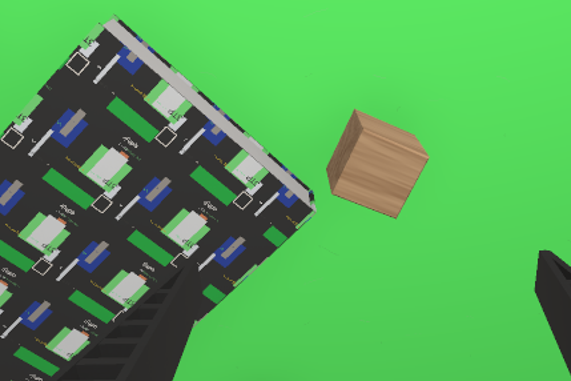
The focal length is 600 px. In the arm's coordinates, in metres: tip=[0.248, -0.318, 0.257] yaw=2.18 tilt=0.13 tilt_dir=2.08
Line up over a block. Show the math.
Block: pixel (376, 164)
Spot straight below the gripper: (320, 98)
Gap right in the picture ~ 0.026 m
Gap up in the picture ~ -0.028 m
Picture right, in the arm's axes = (cos(yaw), sin(yaw)) = (cos(2.18), sin(2.18)) = (-0.572, 0.820)
Picture up, in the arm's axes = (-sin(yaw), cos(yaw)) = (-0.820, -0.572)
Move = gap right * picture right + gap up * picture up = 0.026 * (-0.572, 0.820) + (-0.028) * (-0.820, -0.572) = (0.008, 0.037) m
New position = tip + move = (0.248, -0.318) + (0.008, 0.037) = (0.256, -0.281) m
Length of the move = sqrt(0.008**2 + 0.037**2) = 0.038 m
Lined up already (within 0.02 m)? 0.038 >= 0.02, so no
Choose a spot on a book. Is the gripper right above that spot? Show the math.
Book: pixel (101, 211)
Spot straight below the gripper: (320, 98)
Gap right in the picture ~ -0.127 m
Gap up in the picture ~ -0.047 m
Picture right, in the arm's axes = (cos(yaw), sin(yaw)) = (cos(2.18), sin(2.18)) = (-0.572, 0.820)
Picture up, in the arm's axes = (-sin(yaw), cos(yaw)) = (-0.820, -0.572)
Move = gap right * picture right + gap up * picture up = -0.127 * (-0.572, 0.820) + (-0.047) * (-0.820, -0.572) = (0.111, -0.077) m
New position = tip + move = (0.248, -0.318) + (0.111, -0.077) = (0.359, -0.395) m
Length of the move = sqrt(0.111**2 + (-0.077)**2) = 0.135 m
Lined up (within 0.02 m)? 0.135 >= 0.02, so no
